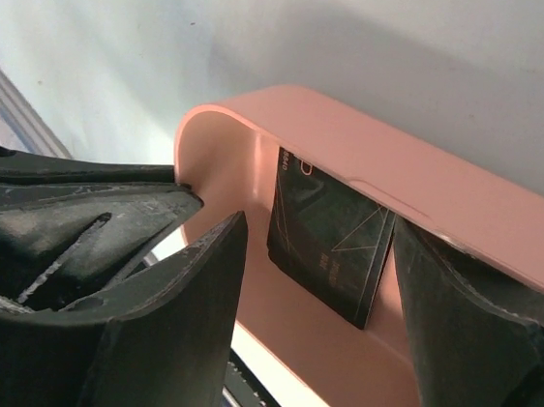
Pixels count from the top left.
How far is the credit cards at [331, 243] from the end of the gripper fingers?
Around 2.5 cm to the credit cards at [331, 243].

